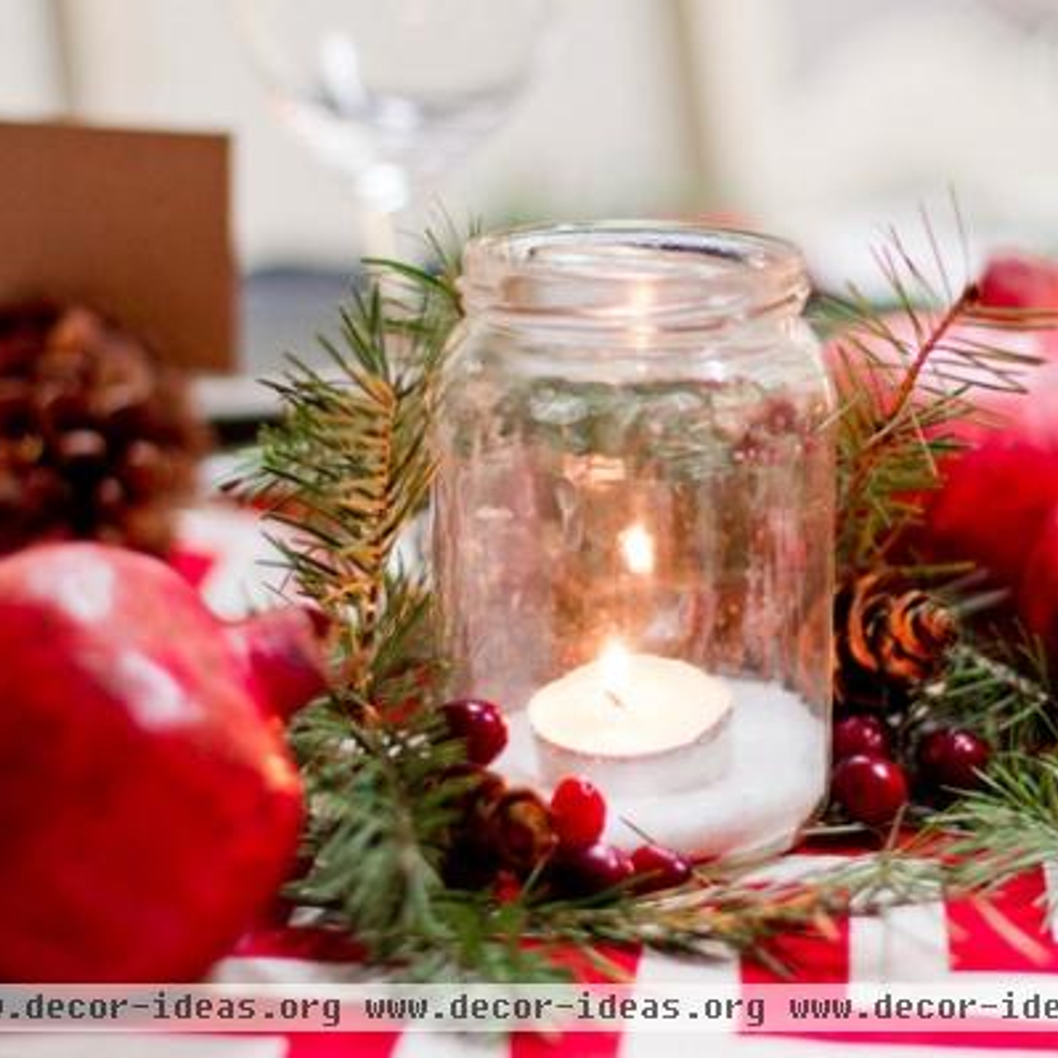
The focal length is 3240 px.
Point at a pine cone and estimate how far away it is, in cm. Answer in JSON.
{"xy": [886, 643], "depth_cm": 63.0}
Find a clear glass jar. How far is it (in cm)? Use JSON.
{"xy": [643, 526], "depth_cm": 59.9}
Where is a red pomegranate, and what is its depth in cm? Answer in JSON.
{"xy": [1048, 420], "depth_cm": 68.6}
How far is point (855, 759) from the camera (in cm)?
61.5
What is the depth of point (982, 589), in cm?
69.4
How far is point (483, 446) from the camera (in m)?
0.599
